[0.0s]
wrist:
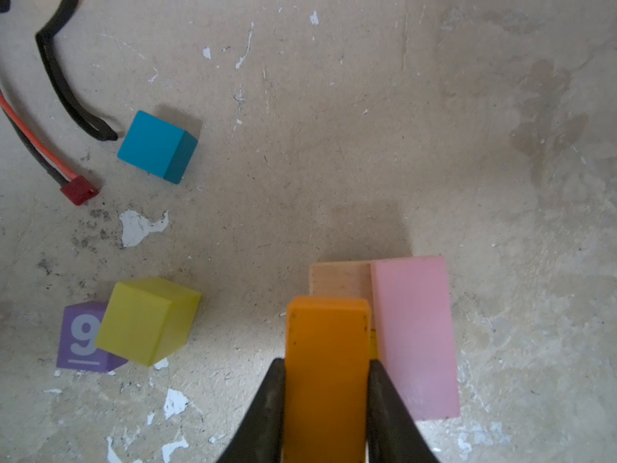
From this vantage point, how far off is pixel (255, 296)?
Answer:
155mm
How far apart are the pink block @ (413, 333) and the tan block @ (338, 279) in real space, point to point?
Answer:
38mm
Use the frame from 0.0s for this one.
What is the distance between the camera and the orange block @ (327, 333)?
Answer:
87mm
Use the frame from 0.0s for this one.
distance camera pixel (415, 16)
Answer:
159mm
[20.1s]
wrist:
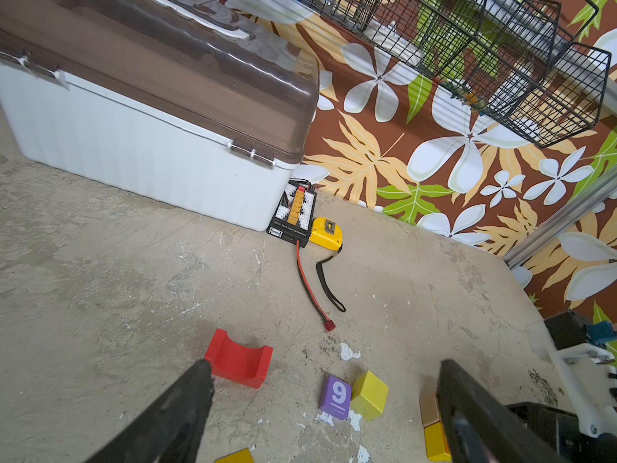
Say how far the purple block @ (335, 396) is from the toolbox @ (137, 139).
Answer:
349mm
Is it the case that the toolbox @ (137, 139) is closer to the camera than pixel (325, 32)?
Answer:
yes
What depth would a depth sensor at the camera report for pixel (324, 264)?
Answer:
423mm
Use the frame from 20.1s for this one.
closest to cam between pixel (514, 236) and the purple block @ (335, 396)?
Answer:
the purple block @ (335, 396)
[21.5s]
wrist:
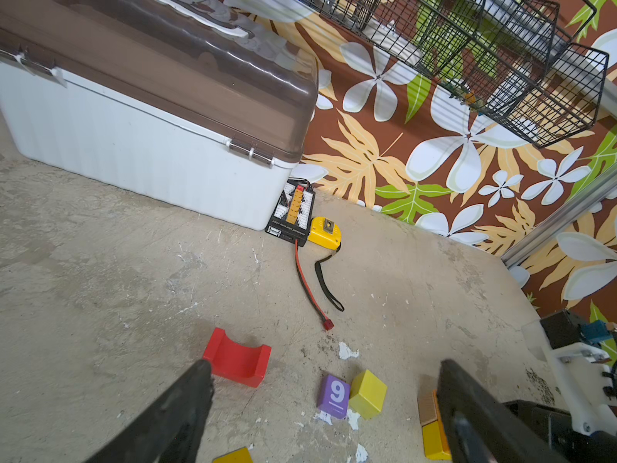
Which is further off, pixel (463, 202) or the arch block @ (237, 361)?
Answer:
pixel (463, 202)
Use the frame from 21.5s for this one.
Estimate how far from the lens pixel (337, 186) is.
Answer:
607mm
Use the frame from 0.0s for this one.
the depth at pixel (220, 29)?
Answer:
170mm
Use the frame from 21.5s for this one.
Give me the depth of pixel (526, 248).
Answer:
702mm
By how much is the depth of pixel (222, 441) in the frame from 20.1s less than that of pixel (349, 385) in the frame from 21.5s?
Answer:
58mm
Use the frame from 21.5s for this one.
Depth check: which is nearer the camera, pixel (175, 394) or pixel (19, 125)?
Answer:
pixel (175, 394)
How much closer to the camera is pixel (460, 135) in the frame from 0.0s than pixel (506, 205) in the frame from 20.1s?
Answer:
482mm
